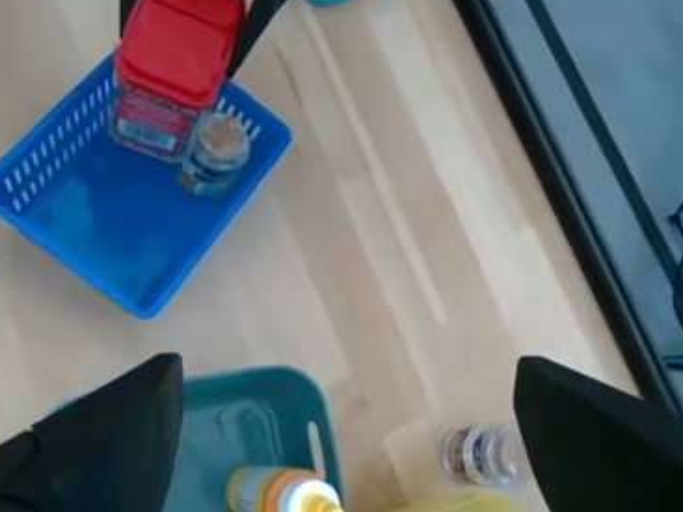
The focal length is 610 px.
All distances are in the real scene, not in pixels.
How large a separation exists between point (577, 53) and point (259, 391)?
74.95 inches

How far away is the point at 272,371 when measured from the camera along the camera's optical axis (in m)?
0.335

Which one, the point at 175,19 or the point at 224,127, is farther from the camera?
the point at 224,127

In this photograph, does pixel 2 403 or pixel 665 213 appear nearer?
pixel 2 403

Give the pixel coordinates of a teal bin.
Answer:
(209, 460)

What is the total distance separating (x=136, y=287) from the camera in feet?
1.204

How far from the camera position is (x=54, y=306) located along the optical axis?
1.143 ft

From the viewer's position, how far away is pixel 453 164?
50.9 cm

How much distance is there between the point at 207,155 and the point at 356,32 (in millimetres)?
214

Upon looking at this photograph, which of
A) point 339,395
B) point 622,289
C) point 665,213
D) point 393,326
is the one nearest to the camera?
point 339,395

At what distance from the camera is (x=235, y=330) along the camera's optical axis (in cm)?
39.1

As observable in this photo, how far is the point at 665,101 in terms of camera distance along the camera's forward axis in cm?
206.2

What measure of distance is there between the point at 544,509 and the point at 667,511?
0.428 metres

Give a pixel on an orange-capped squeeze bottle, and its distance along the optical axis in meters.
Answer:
(285,505), 0.281 meters

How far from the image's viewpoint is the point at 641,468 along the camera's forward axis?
75 millimetres

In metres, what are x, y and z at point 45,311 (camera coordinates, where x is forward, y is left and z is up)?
(0.346, 0.175, -0.033)

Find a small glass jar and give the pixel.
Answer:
[209,149]

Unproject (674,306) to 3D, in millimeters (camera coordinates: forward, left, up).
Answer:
(1767, -937, -144)

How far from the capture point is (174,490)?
1.130 feet

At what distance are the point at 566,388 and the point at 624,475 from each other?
16mm
